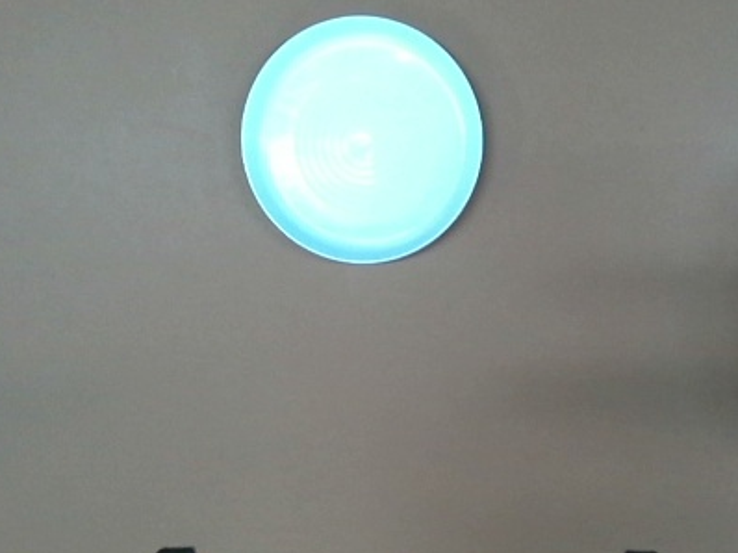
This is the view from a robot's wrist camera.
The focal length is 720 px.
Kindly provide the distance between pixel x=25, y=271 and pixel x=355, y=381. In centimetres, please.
28.5
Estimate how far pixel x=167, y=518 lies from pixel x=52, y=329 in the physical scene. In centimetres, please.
18.6
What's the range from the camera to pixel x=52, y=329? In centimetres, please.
62.7
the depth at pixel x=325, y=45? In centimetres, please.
56.8
